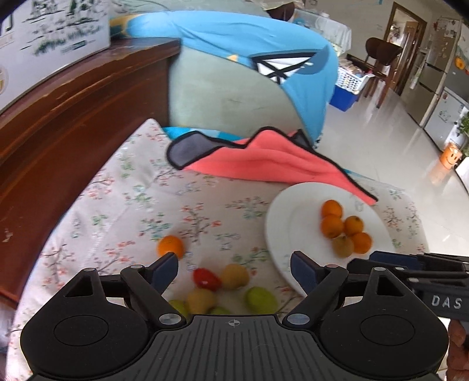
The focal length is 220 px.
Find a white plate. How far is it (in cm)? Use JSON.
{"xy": [293, 214], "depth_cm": 28.9}
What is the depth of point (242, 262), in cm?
24.0
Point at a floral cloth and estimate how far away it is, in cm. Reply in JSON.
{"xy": [137, 201], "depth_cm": 28.0}
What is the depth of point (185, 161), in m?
0.33
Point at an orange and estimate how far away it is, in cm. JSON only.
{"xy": [331, 224], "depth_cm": 26.1}
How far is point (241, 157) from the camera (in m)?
0.32
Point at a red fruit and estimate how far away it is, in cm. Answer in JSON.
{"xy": [204, 278], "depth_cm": 20.7}
